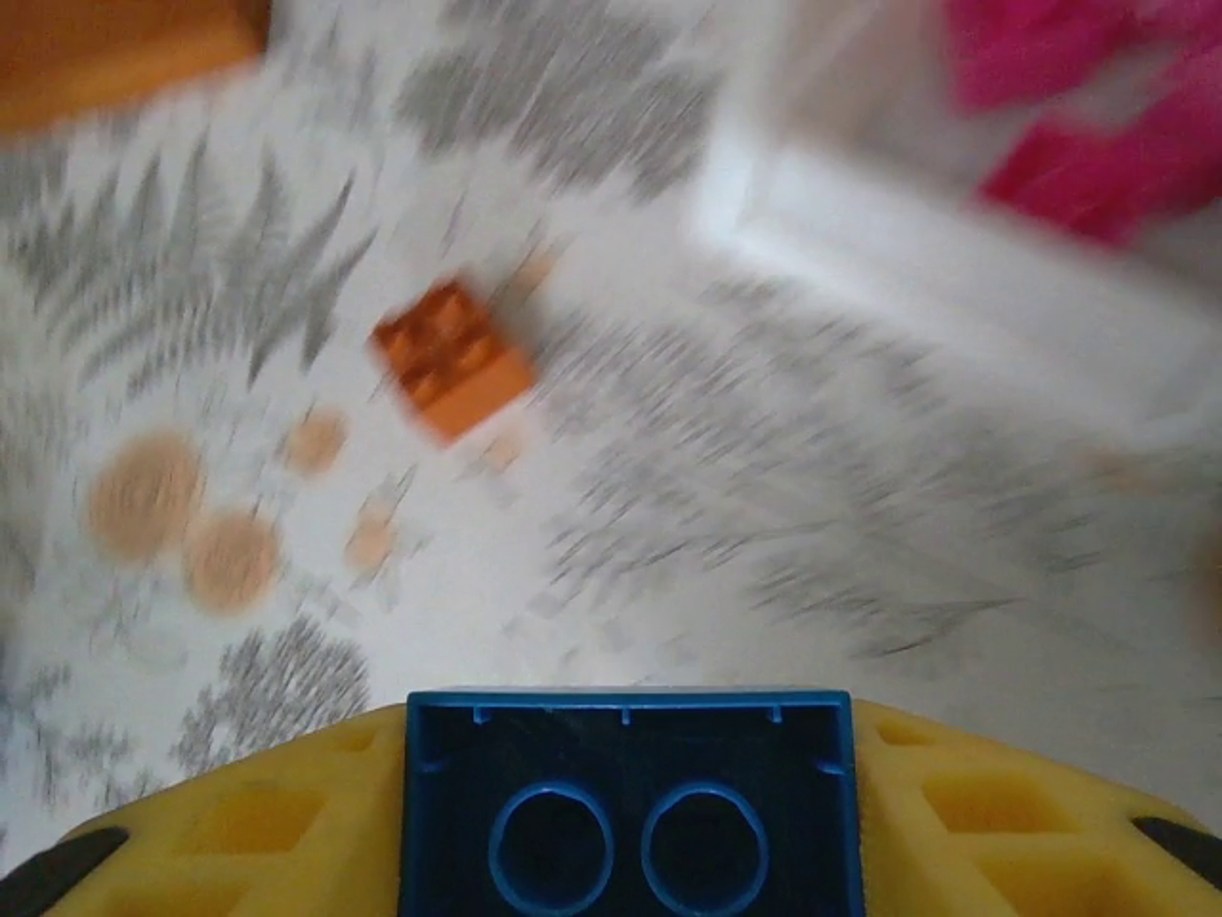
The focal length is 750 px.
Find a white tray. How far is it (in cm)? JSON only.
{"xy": [842, 167], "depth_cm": 15.2}
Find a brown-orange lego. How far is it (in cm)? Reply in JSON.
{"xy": [443, 348], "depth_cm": 19.1}
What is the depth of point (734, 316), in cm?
19.8
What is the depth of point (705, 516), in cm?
18.1
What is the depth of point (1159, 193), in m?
0.160
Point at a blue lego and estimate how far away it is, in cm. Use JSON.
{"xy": [680, 803], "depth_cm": 7.5}
